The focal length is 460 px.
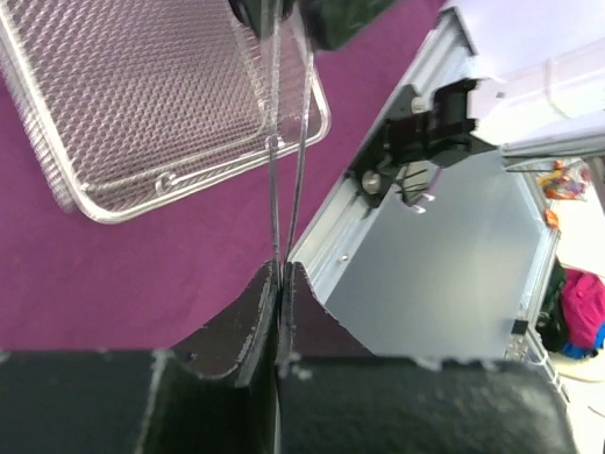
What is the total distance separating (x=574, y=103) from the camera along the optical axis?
1.340 ft

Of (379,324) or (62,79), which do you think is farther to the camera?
(379,324)

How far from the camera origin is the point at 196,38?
428 millimetres

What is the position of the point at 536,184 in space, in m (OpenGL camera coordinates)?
(0.500, 0.091, -0.968)

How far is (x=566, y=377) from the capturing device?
1376mm

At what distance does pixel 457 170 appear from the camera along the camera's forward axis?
74.8 centimetres

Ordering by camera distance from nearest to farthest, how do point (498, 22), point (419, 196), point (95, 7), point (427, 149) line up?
point (95, 7), point (427, 149), point (419, 196), point (498, 22)

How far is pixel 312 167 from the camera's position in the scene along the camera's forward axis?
1.718 ft

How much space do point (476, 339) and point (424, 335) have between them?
0.508 ft

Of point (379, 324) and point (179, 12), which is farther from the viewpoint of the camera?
point (379, 324)

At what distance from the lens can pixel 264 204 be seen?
1.561ft

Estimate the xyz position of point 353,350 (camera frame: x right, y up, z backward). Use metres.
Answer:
(0.008, -0.021, -0.077)

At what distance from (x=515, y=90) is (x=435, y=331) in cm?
37.1

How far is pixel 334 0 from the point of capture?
0.08m

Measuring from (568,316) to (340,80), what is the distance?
3.650ft

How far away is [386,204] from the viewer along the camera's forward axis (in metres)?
0.62

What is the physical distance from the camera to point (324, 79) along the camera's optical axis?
0.54 m

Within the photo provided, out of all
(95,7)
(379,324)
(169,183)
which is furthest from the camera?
(379,324)

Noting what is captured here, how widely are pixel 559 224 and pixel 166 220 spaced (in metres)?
0.95

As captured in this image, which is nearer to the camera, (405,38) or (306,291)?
(306,291)

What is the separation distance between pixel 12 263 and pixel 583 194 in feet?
3.54

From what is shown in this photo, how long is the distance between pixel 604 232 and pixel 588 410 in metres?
0.73

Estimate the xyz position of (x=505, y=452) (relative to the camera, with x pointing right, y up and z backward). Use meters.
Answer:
(0.013, -0.014, -0.029)
